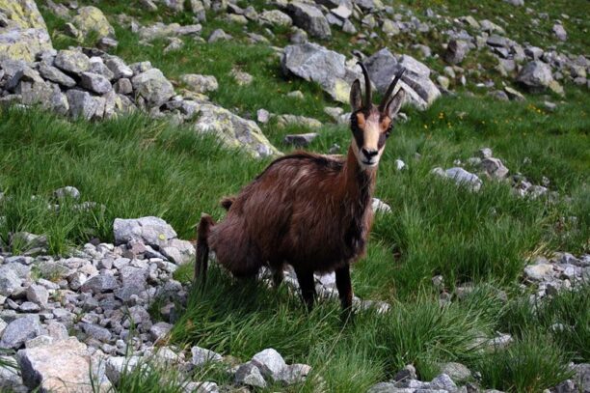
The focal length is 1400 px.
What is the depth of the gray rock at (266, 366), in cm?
723.0
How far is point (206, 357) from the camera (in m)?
7.32
